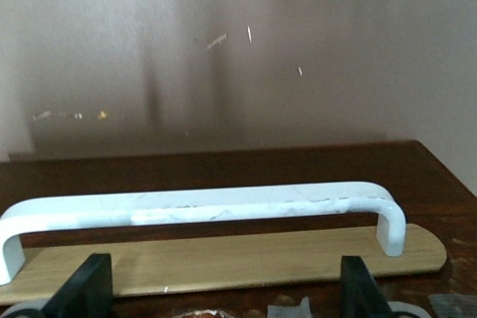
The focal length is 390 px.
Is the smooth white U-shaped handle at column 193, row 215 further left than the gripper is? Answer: yes
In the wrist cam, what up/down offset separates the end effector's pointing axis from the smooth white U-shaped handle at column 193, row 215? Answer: up: 1.1 inches
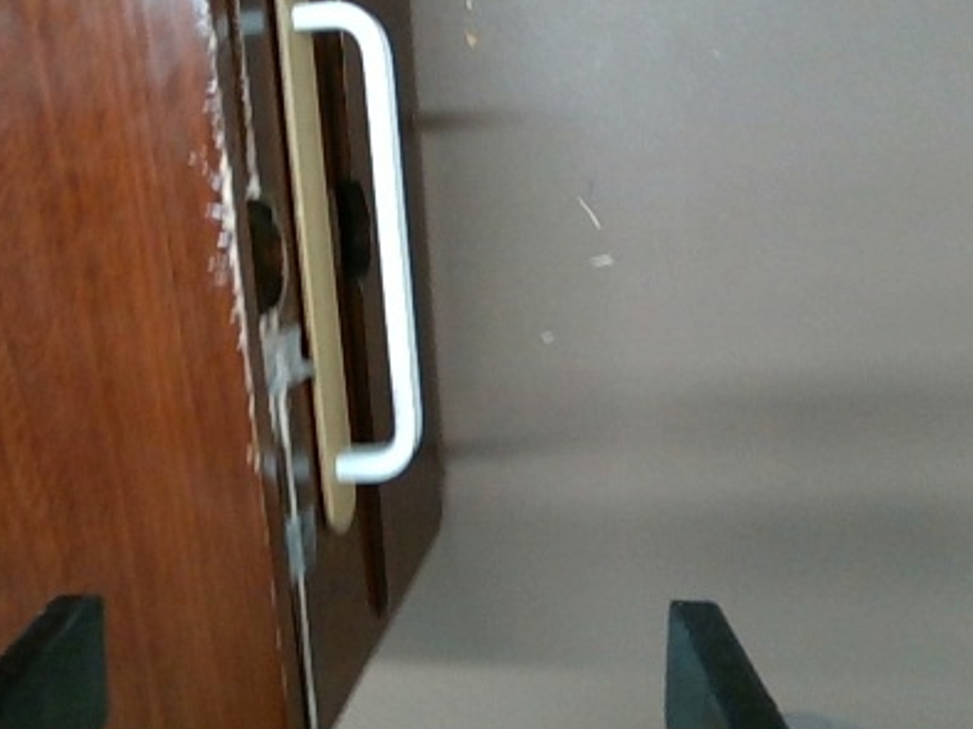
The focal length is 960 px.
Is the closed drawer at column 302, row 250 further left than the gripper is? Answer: yes
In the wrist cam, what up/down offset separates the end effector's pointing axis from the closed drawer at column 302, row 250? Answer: up: 2.0 inches
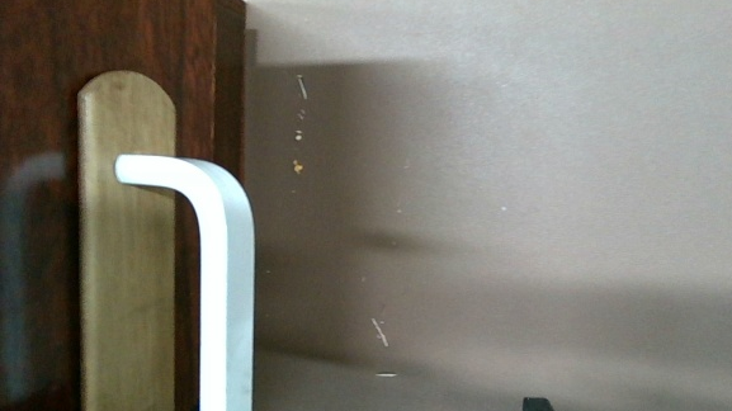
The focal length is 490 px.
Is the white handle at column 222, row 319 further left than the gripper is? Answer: yes
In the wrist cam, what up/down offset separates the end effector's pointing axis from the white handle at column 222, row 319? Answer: up: 1.7 inches
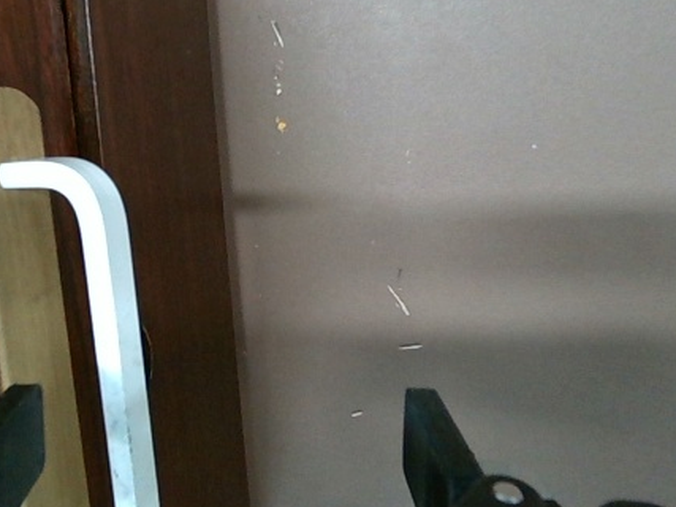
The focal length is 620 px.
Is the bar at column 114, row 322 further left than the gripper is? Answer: yes
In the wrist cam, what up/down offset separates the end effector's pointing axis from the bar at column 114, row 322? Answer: up: 0.9 inches
